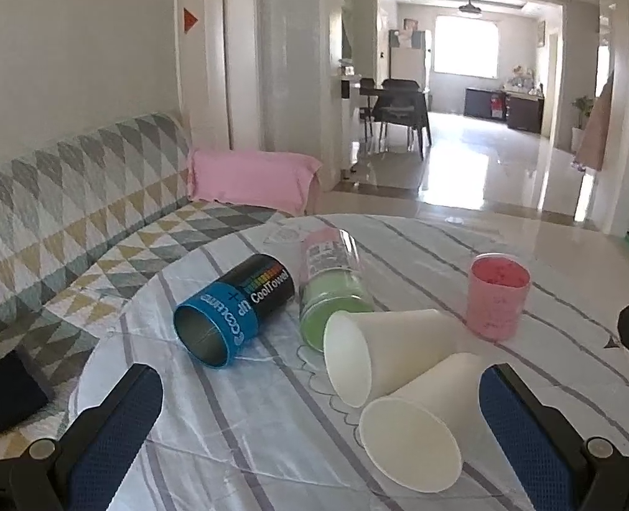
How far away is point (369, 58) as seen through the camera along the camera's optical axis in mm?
4711

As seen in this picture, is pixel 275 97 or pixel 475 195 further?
pixel 475 195

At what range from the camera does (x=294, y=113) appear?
2719 millimetres

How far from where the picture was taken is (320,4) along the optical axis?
2284 mm

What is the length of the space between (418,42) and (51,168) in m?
5.159

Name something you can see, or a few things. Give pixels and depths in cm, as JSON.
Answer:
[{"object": "round striped table", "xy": [265, 500], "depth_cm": 20.9}, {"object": "patterned sofa", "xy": [16, 245], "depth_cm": 94.1}, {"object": "pink cup", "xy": [498, 295], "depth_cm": 31.5}]

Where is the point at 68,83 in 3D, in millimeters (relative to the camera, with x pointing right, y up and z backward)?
(-998, 693, -1198)

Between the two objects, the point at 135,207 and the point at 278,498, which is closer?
the point at 278,498

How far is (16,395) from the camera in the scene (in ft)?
2.023

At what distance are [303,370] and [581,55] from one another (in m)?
5.439

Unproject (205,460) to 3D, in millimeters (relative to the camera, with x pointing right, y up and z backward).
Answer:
(-77, -144, -235)

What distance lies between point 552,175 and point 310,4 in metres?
2.940

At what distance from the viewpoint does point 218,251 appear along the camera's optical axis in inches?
20.40

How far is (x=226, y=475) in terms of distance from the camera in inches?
8.85

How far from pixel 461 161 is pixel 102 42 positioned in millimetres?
3481

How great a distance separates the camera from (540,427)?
0.227 ft

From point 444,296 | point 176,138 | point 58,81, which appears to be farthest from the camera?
point 176,138

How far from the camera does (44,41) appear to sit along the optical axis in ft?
3.333
